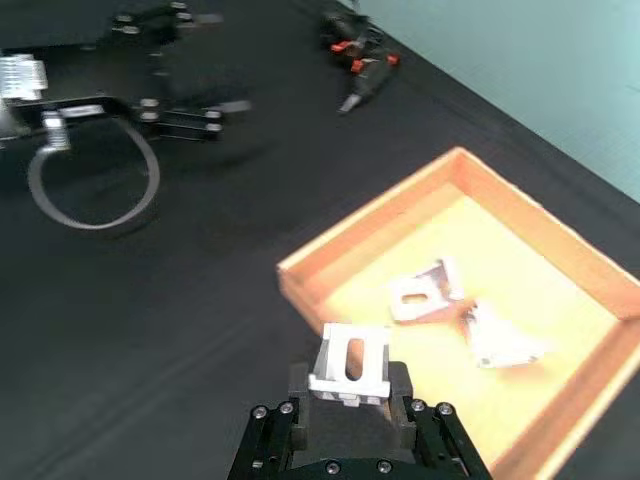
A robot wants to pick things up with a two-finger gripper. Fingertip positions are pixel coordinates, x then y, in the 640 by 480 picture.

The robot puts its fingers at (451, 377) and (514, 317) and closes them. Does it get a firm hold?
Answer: Yes

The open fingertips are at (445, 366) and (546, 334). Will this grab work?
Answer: Yes

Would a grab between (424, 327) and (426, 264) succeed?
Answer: Yes

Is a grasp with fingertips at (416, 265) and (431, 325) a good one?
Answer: Yes

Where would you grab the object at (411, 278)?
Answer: [[421, 248], [437, 347]]

